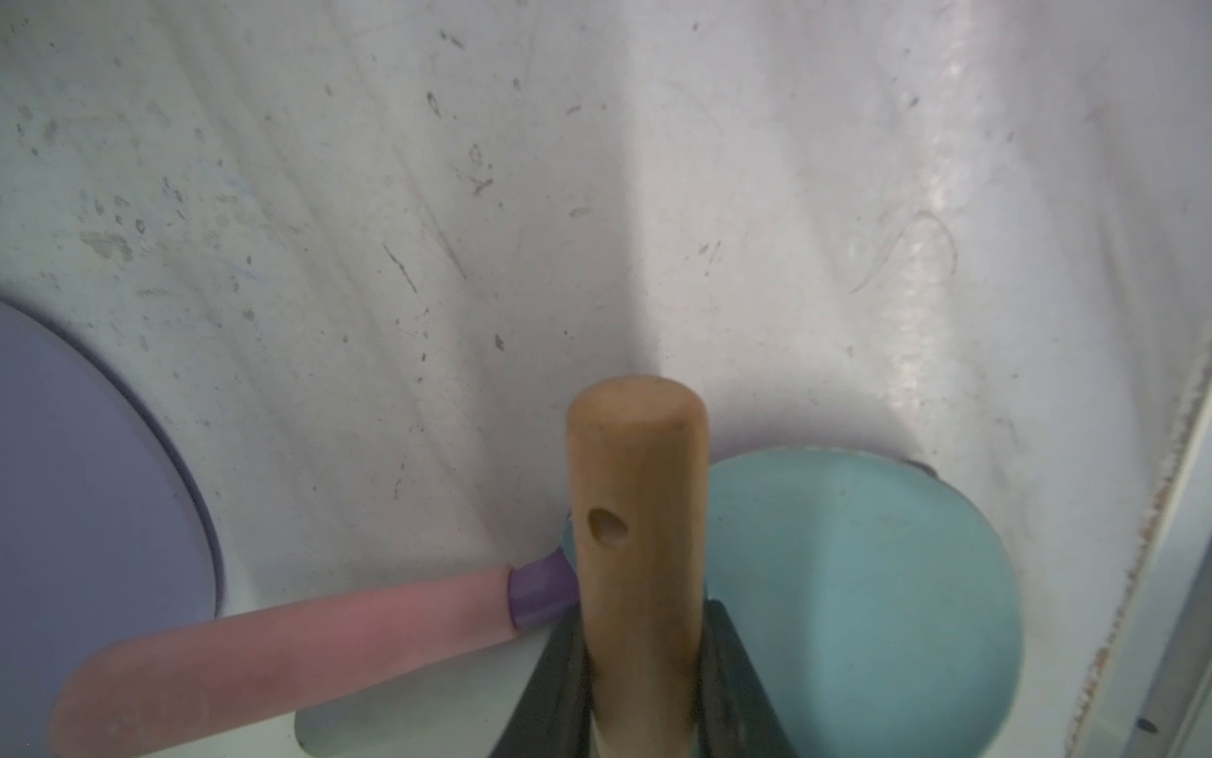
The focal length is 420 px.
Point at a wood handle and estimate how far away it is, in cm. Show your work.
Location: (629, 630)
Edge pixels: (577, 567), (704, 567)
Span in the image = 704 - 577 = 127 px
Actual span ≈ 2.0 cm
Distance = focal length * actual span / span in the image = 420 * 2.0 / 127 = 6.6 cm
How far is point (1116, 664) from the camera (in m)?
0.097
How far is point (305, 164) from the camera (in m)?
0.100
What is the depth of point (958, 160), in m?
0.074
